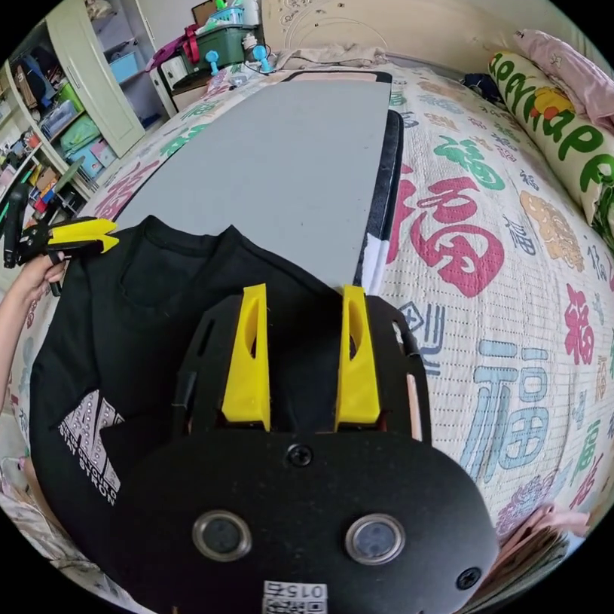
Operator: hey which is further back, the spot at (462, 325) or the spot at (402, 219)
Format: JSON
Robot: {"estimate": "spot at (402, 219)"}
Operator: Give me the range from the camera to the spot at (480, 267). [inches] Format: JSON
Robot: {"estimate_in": 7.9}
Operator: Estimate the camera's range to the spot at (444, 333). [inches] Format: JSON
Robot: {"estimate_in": 7.4}
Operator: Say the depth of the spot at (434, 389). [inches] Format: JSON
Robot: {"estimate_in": 6.8}
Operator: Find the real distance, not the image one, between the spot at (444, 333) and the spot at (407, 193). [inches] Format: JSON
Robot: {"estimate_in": 7.5}
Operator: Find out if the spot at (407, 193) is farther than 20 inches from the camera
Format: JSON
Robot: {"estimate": false}
